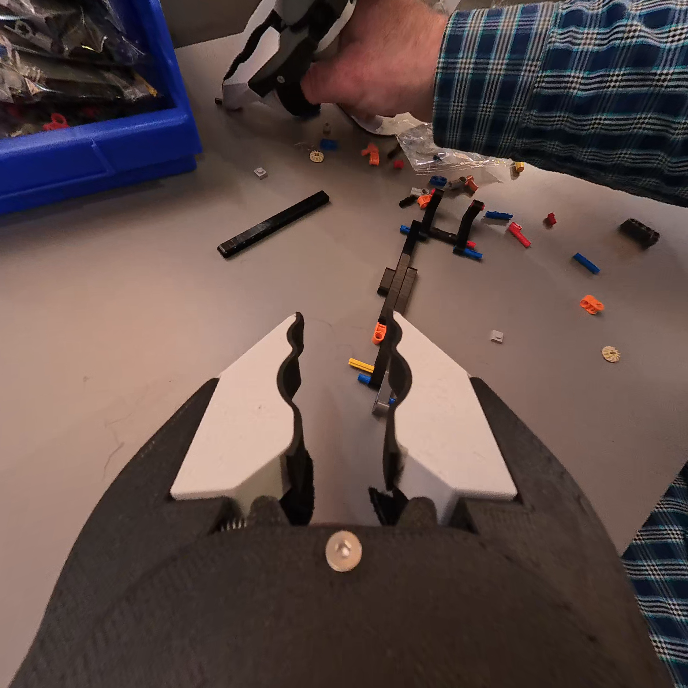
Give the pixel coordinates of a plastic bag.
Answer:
(442, 154)

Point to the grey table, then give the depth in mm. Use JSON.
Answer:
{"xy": [146, 337], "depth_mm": 197}

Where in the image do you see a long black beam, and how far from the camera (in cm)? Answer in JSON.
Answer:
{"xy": [273, 223], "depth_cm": 23.3}

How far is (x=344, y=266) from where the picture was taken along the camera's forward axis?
0.234 m

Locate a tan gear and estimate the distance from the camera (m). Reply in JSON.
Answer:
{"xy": [610, 354], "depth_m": 0.230}

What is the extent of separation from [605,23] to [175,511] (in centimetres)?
30.1

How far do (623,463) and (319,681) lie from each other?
10.11 inches

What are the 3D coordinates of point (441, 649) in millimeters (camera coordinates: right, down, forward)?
(13, 41, 39)

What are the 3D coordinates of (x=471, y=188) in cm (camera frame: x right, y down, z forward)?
(12.1, -14.7, 27.9)

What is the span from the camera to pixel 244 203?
0.809ft

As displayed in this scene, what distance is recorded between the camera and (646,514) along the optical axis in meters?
0.189

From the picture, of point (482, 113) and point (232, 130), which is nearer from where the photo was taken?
point (482, 113)

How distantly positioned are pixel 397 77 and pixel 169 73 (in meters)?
0.152

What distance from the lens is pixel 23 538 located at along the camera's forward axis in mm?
152

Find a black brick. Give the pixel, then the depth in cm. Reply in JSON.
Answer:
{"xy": [639, 232], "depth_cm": 27.8}

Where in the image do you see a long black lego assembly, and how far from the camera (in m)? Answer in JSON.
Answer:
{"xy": [406, 269], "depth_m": 0.231}

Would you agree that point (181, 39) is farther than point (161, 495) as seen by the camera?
Yes

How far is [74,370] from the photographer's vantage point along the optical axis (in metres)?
0.184

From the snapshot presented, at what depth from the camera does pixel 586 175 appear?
219mm

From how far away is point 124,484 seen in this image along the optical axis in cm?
6.3

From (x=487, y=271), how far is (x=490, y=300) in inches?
1.11

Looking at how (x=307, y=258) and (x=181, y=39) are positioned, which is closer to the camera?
(x=307, y=258)

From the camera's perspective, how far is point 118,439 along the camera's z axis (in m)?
0.173
